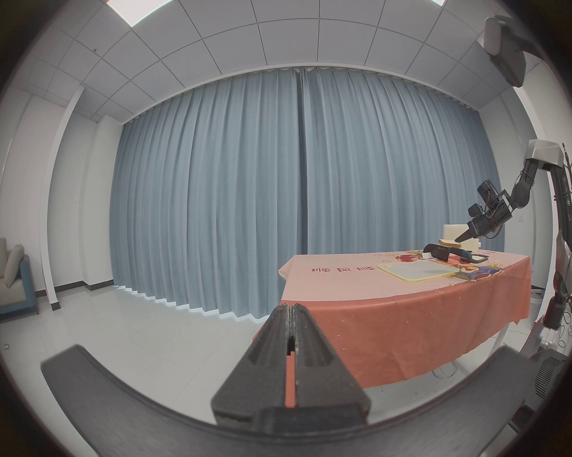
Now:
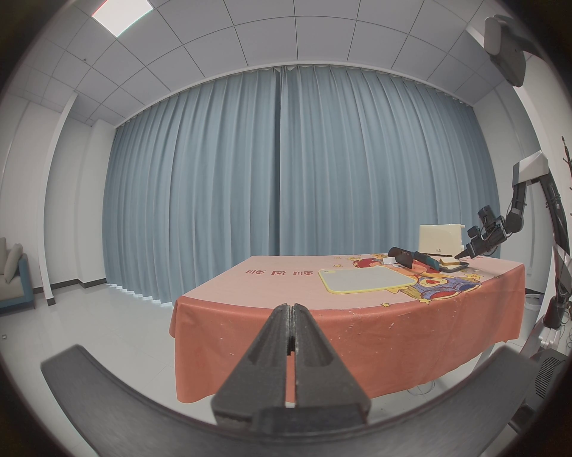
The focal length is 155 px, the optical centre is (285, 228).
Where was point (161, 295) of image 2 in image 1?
[177, 297]
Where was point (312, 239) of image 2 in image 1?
[337, 238]
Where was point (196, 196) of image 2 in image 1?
[217, 194]
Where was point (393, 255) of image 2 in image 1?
[428, 251]
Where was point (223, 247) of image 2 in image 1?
[247, 247]
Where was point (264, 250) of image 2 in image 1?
[291, 250]
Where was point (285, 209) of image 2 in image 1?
[312, 208]
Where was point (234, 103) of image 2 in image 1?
[255, 101]
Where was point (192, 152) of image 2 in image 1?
[211, 149]
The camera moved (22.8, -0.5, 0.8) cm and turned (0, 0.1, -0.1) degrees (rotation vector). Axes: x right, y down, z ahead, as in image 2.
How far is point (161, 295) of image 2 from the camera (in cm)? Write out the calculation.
Same point in image 1: (177, 297)
Lens distortion: too large to triangulate
Estimated depth ≈ 137.8 cm
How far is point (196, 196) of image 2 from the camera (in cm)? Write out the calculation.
Same point in image 1: (217, 194)
Lens distortion: too large to triangulate
Estimated depth ≈ 139.7 cm
